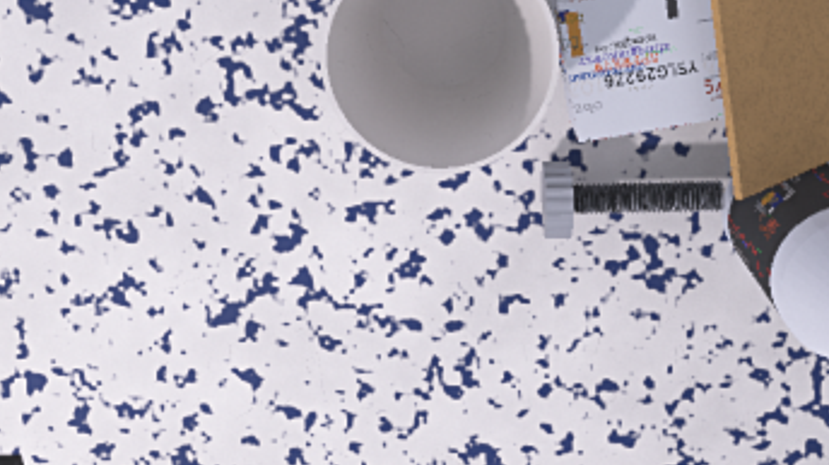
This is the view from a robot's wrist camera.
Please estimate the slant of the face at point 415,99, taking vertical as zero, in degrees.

Approx. 14°

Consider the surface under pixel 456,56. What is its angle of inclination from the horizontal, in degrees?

Approx. 0°

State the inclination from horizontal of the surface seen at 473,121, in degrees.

Approx. 79°

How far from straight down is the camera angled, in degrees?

Approx. 19°

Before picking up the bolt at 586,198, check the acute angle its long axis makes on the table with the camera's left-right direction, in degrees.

Approx. 2°

